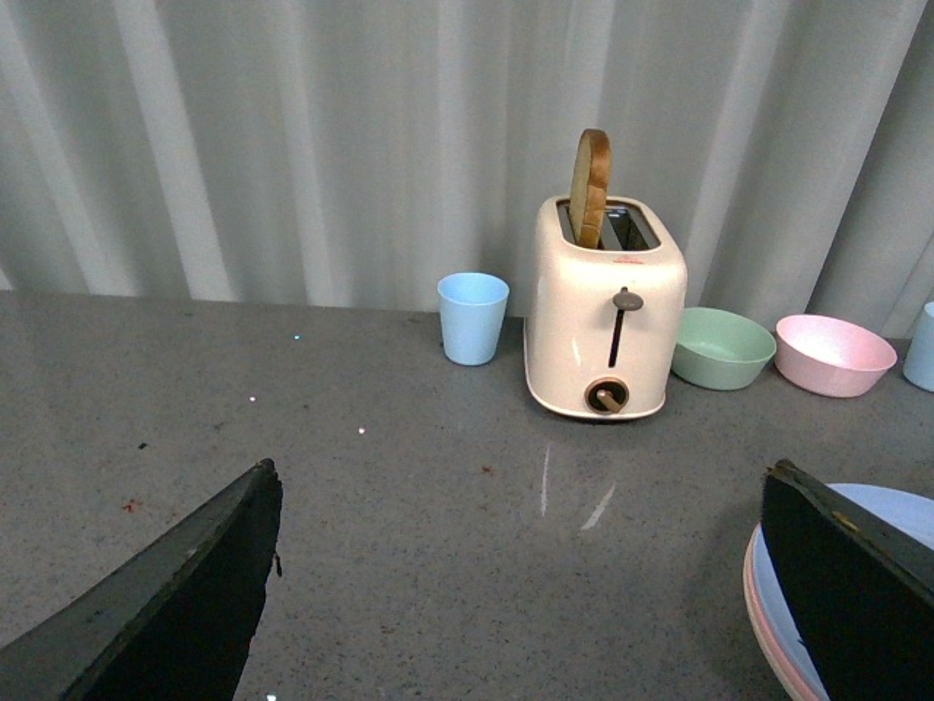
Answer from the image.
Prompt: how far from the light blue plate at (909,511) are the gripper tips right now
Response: 17.4 in

